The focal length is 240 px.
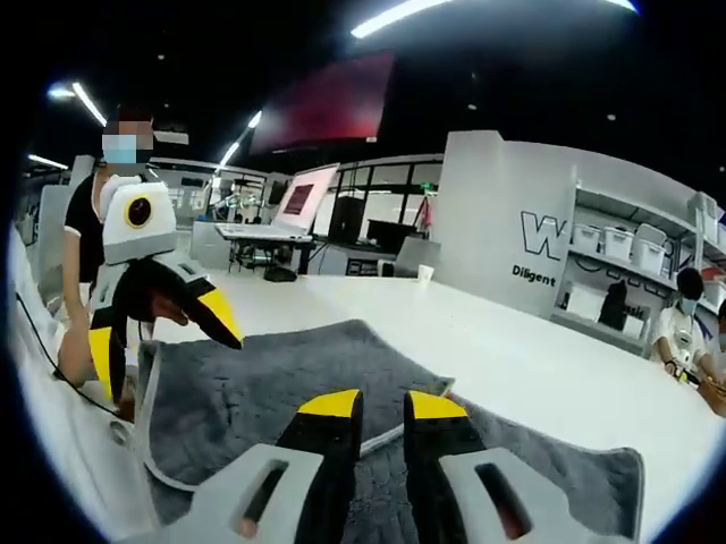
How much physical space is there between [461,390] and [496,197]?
275.4cm

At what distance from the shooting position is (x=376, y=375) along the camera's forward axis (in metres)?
0.274

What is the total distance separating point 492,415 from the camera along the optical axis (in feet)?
0.741

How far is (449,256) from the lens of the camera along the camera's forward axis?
9.266ft

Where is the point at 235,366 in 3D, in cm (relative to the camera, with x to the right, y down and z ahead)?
(-15.5, 9.2, 22.0)

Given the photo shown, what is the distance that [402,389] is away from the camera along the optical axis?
0.838 feet

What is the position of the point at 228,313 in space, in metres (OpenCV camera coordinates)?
(-0.104, 0.021, 0.146)

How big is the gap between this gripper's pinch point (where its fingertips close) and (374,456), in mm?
90

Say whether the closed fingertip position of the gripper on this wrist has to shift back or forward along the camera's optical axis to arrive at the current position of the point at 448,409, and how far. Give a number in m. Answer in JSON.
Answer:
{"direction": "back", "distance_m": 0.044}

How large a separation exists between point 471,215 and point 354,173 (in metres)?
3.175

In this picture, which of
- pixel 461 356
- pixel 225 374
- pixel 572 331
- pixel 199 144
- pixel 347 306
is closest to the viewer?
pixel 225 374

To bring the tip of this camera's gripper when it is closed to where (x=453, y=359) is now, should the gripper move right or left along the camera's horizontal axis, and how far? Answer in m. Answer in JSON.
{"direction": "right", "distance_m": 0.118}

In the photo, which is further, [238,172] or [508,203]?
[238,172]

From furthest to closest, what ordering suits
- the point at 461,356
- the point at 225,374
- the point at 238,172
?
the point at 238,172 → the point at 461,356 → the point at 225,374

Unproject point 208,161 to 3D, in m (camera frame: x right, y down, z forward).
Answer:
(-4.463, -3.257, 4.586)

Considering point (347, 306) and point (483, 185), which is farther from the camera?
point (483, 185)

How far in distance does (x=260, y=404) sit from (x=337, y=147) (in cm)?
66.9

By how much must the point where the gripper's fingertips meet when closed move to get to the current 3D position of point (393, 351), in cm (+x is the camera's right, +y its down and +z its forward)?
(1.4, 4.5, 21.2)

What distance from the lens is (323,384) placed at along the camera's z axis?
0.776ft

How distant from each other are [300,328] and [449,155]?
3.114 metres

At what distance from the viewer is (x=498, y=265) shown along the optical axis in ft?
8.116

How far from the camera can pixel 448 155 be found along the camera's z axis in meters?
2.718

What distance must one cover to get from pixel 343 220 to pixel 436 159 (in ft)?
6.707

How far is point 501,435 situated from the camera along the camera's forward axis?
0.189 metres

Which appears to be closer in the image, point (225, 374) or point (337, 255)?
point (225, 374)

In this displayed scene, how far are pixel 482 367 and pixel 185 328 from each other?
0.470m

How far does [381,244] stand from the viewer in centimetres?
363.8
